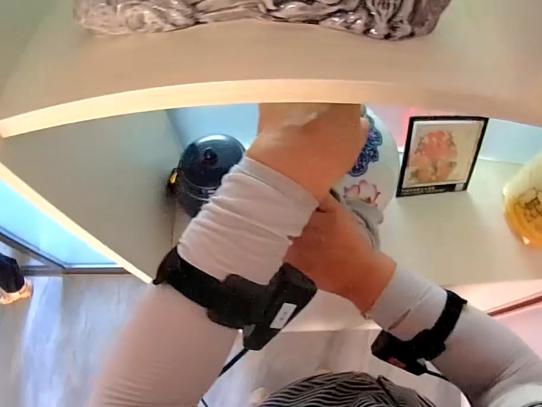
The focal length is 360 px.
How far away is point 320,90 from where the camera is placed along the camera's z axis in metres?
0.180

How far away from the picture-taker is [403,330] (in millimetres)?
340

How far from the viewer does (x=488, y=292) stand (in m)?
0.585

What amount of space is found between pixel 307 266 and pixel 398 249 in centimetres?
28.2

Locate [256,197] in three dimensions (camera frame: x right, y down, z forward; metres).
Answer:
(-0.009, -0.004, 0.224)

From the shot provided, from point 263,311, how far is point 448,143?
42.2 centimetres

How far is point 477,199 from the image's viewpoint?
1.898 feet

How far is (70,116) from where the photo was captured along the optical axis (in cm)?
18.2

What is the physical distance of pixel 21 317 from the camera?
4.543 feet

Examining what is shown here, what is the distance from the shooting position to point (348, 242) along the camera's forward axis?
353 millimetres

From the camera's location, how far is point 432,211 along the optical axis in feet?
1.890

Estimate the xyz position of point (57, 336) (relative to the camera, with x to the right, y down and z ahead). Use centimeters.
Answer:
(-92.0, 53.2, 127.5)

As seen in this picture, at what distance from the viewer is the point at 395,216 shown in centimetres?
57.6

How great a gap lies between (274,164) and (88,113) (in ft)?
0.394

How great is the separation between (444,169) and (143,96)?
50.8 centimetres

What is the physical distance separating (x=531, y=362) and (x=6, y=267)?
69.24 inches

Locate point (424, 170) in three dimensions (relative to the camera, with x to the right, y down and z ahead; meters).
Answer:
(0.246, -0.060, 0.548)
